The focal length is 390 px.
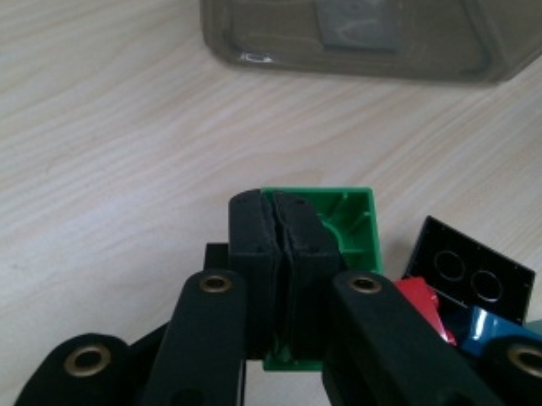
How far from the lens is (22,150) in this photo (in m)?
0.178

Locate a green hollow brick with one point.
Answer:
(350, 216)

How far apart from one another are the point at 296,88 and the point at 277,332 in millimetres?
171

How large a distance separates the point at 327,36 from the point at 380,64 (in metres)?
0.038

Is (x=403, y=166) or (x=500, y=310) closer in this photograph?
(x=500, y=310)

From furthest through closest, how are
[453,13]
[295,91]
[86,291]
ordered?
[453,13] > [295,91] > [86,291]

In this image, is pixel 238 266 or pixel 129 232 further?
pixel 129 232

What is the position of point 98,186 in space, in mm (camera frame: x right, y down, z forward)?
(-82, -8, 177)

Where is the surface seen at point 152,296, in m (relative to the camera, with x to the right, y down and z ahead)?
(-0.050, 0.040, 0.159)

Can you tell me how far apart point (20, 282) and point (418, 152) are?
20.7 centimetres

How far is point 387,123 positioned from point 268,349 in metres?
0.176

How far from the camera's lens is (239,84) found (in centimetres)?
22.1

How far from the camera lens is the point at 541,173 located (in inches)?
9.05

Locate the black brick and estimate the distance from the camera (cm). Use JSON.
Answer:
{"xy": [469, 269], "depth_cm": 17.0}

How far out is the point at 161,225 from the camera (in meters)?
0.175

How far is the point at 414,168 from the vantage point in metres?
0.216

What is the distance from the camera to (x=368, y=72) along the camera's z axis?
9.27 inches

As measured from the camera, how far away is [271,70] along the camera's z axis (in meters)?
0.230

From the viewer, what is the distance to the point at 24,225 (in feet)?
0.532
